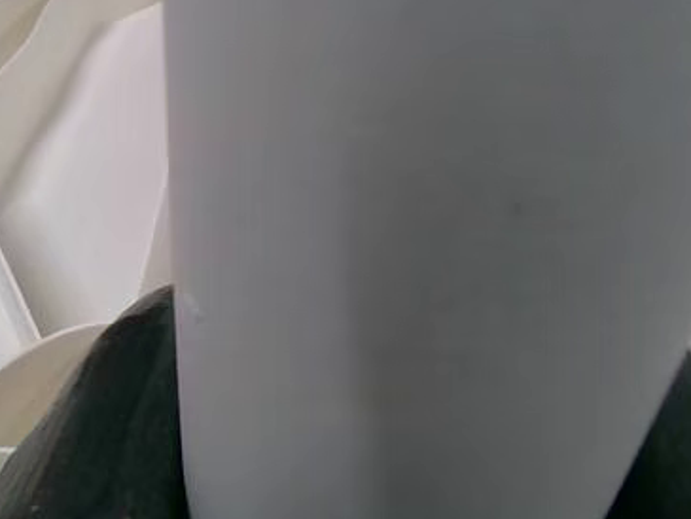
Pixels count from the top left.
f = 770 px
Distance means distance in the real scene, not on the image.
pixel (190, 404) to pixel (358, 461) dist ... 14 mm.
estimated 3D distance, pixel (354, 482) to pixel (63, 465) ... 23 mm.
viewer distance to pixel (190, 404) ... 60 mm.
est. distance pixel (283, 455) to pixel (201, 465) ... 9 mm.
